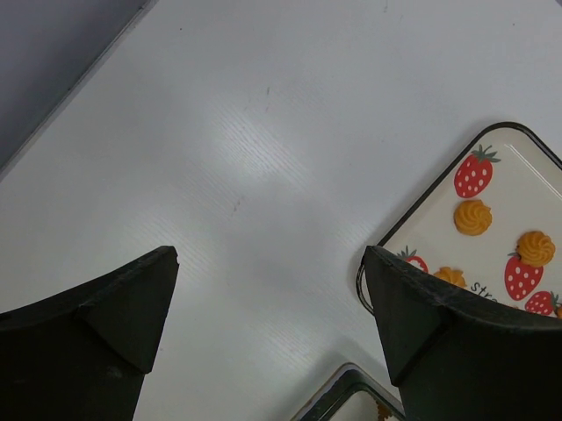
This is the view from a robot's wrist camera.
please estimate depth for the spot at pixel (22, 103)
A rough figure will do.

I'd say 354 mm.

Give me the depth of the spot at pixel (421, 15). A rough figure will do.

374 mm from the camera.

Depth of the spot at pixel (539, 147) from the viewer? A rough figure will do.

Roughly 378 mm.

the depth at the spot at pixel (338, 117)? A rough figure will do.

Around 378 mm.

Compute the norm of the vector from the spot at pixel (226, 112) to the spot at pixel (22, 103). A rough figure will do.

I get 212 mm.

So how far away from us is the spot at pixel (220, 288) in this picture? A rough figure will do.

389 mm or so.

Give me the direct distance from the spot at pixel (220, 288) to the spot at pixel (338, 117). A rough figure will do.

Close to 232 mm.

